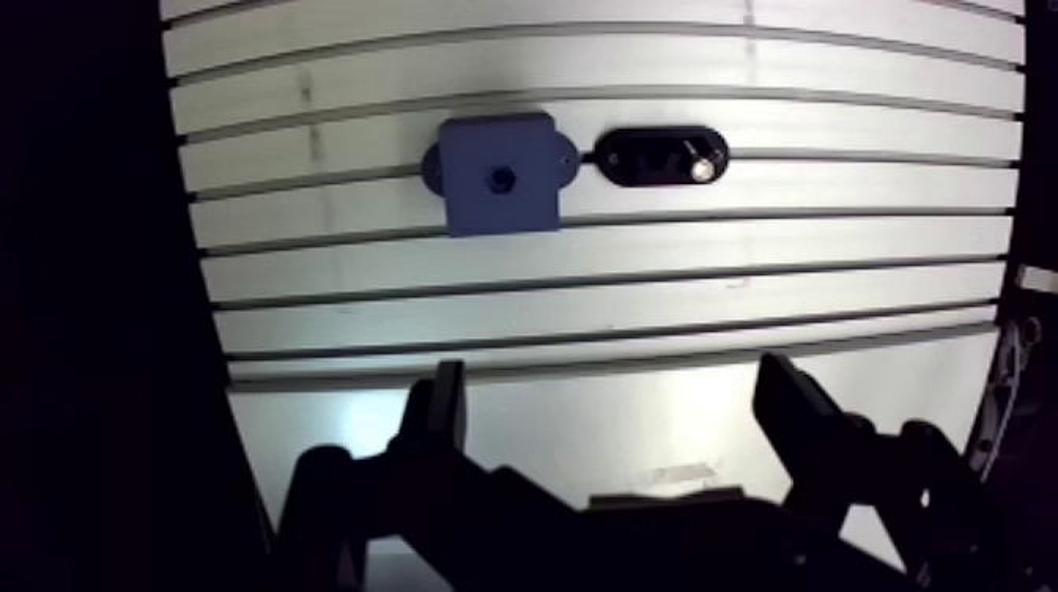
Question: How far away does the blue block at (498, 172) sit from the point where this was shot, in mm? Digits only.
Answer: 391

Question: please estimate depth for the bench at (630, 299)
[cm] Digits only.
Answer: 49.4

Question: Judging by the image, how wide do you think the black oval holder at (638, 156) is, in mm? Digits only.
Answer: 44

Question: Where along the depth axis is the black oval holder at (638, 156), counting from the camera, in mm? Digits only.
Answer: 438

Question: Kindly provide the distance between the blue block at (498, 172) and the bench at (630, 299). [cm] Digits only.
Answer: 17.1

